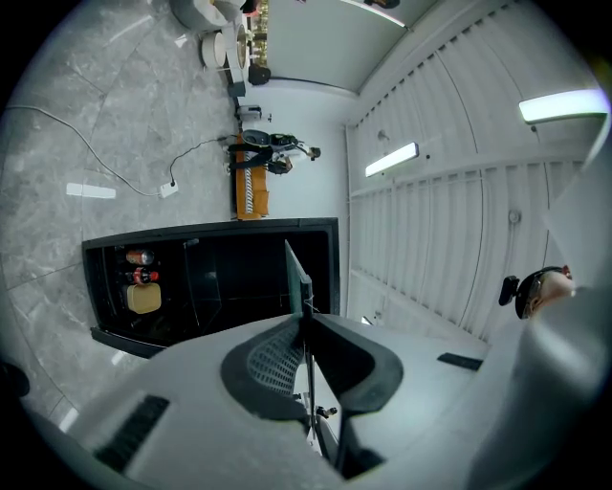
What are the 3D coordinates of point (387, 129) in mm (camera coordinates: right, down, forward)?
(1510, -2101, 2045)

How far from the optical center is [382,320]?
100.20 inches

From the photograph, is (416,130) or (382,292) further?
(382,292)

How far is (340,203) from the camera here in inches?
134.91

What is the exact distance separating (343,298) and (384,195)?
9.329ft

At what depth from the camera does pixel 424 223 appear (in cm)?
170.6

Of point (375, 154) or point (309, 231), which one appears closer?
point (309, 231)

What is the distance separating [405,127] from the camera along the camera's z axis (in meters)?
1.66

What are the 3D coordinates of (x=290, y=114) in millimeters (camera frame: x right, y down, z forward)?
(-370, -3079, 2759)

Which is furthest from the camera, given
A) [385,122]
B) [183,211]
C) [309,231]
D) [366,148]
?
[366,148]

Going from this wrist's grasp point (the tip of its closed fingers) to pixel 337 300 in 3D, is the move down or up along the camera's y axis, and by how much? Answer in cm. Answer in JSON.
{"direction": "down", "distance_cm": 11.2}

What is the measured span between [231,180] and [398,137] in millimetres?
3069

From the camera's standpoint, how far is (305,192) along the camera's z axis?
10.551 ft

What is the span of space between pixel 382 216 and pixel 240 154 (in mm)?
2931

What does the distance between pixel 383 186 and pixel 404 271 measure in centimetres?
149.4

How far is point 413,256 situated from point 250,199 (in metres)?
2.97

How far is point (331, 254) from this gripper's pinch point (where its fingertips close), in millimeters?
290

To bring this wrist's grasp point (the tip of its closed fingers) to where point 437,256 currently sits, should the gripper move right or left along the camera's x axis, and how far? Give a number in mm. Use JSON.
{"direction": "right", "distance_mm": 1728}

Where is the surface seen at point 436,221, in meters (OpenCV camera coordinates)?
(1.710, -0.287, 1.503)

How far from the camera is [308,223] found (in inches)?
14.77

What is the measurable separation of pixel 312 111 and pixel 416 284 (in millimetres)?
4088

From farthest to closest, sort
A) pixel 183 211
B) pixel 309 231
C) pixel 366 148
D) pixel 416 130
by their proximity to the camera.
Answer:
pixel 366 148, pixel 416 130, pixel 183 211, pixel 309 231

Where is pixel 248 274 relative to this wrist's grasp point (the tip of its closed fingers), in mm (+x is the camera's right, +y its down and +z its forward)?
(-261, 82, 492)

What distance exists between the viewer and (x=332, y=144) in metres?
3.18

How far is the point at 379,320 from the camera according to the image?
2.39 m

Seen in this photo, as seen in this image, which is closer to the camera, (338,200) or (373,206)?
(373,206)

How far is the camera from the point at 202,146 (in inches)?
50.96
